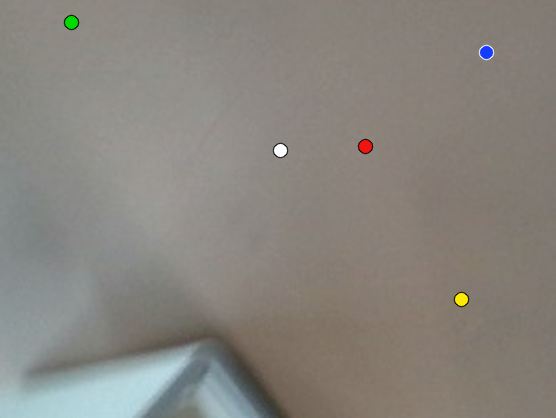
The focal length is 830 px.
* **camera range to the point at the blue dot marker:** 290 mm
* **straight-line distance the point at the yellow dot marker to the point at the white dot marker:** 105 mm
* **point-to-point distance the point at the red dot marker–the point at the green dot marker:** 169 mm
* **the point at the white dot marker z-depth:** 378 mm
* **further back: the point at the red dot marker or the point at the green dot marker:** the point at the green dot marker
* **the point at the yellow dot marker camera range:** 363 mm
